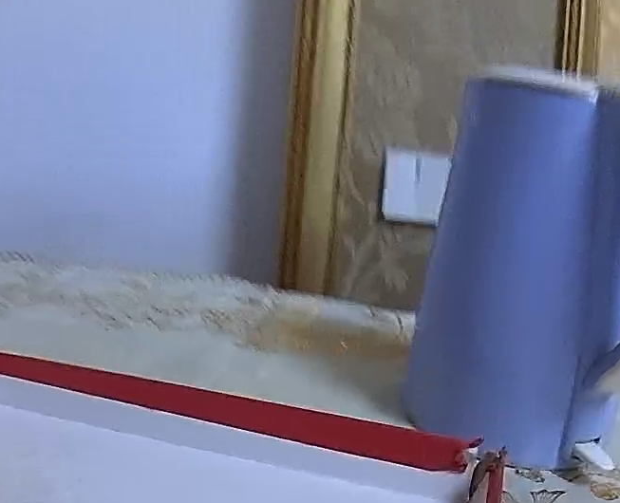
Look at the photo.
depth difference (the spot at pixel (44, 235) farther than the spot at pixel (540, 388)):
65.6 cm
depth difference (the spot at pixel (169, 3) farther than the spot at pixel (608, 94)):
63.1 cm
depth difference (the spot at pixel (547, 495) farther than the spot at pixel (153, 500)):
4.9 cm
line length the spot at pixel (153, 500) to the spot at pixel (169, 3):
84.6 cm
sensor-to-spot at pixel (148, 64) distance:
101.6 cm
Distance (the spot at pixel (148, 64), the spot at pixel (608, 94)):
78.4 cm
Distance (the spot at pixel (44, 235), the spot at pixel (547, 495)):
88.9 cm
